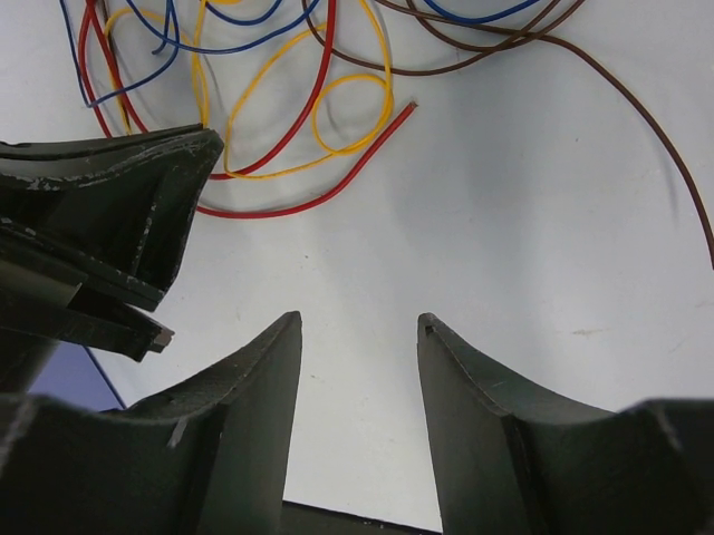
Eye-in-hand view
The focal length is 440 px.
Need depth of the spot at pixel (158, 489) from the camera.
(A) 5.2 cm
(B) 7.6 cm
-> A
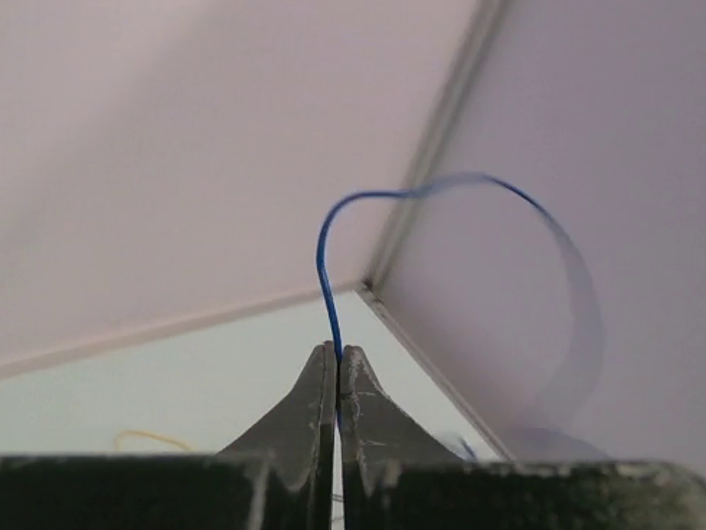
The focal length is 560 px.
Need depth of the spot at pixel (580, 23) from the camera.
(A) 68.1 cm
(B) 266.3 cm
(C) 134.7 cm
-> A
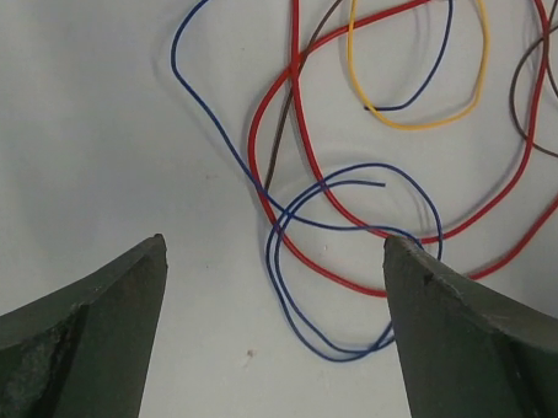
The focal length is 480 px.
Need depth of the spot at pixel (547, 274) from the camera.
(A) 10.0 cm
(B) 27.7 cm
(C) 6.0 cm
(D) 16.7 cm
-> B
